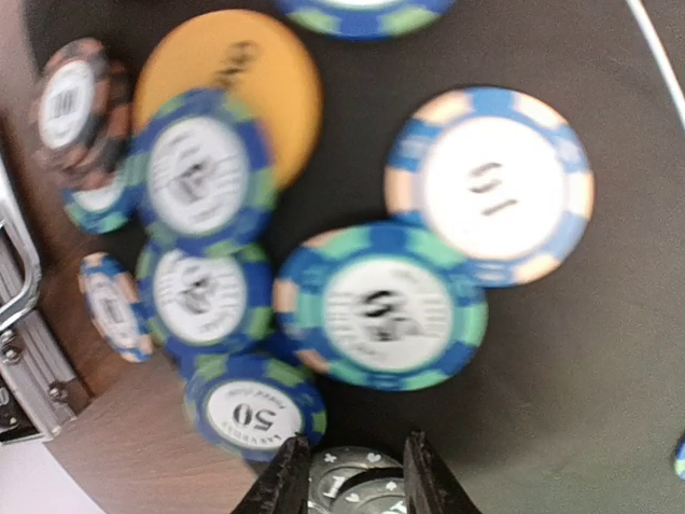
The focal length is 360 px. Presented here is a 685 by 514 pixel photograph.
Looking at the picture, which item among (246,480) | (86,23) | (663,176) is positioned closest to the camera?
(663,176)

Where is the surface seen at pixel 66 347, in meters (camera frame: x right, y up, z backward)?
(-0.132, -0.042, -0.134)

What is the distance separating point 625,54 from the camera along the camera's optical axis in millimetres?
50

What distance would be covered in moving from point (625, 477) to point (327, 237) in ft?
0.40

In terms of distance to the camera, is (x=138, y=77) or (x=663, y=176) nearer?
(x=663, y=176)

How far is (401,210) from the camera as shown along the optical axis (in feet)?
0.23

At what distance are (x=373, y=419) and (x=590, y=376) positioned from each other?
0.192 feet

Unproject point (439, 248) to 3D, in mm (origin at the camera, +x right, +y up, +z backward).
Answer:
(19, 2, -69)

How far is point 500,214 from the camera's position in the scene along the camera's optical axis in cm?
6.6

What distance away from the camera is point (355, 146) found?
0.07 meters

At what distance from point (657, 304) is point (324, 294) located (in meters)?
0.08

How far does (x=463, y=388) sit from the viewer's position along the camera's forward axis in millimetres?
81

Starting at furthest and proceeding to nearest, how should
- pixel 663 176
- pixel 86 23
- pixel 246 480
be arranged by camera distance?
pixel 246 480 > pixel 86 23 > pixel 663 176

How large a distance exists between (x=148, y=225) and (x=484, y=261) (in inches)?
3.13

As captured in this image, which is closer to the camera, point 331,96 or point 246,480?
point 331,96

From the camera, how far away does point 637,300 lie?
0.06m

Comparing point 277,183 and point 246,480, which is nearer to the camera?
point 277,183

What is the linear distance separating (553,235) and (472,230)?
0.056 ft

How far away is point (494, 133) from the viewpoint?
62 millimetres

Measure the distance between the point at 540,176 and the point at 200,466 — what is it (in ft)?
0.53

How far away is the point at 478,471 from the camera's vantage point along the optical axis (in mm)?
88

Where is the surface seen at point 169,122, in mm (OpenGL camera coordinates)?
(-41, 32, -75)

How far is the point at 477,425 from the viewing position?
0.08m
